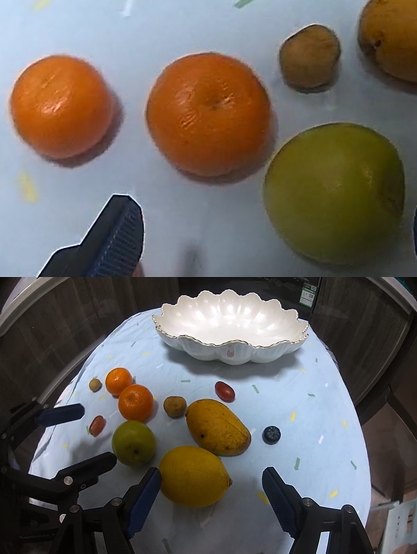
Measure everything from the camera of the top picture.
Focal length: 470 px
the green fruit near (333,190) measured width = 0.046 m.
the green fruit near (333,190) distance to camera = 0.139 m.
